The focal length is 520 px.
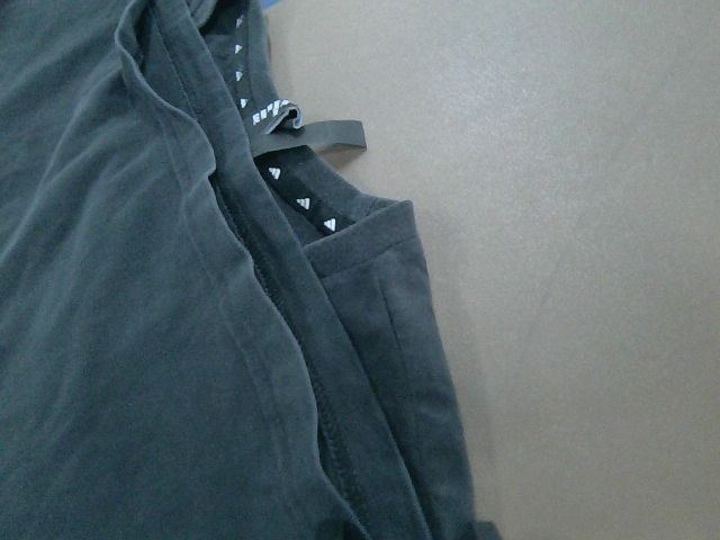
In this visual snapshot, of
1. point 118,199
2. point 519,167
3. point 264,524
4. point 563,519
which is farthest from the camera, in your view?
point 118,199

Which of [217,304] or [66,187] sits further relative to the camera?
[66,187]

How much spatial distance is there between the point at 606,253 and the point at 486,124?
7.3 cm

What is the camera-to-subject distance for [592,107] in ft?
0.664

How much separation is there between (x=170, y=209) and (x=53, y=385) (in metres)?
0.087

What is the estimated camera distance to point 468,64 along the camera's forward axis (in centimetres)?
23.0

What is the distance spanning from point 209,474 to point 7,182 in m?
0.208

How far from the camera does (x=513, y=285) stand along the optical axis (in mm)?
181

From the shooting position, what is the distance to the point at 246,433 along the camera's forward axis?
181mm

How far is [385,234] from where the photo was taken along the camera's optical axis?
189 millimetres

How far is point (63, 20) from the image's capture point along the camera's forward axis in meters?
0.333

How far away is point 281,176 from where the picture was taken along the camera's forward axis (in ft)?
0.739

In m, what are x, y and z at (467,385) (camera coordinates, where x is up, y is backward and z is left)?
(-0.039, -0.172, -0.035)

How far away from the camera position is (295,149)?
227mm

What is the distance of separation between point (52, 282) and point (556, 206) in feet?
0.721

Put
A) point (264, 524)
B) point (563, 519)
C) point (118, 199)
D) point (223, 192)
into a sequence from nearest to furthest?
1. point (563, 519)
2. point (264, 524)
3. point (223, 192)
4. point (118, 199)

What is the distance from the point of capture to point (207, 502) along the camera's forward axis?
0.176 m

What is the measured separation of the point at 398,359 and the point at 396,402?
14mm

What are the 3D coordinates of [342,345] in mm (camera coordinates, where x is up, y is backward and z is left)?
(-27, -181, 7)

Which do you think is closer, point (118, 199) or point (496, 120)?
point (496, 120)

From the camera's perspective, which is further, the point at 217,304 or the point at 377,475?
the point at 217,304

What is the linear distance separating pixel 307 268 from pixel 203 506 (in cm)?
9.0

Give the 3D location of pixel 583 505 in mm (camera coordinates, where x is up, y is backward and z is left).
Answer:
(-68, -148, -63)
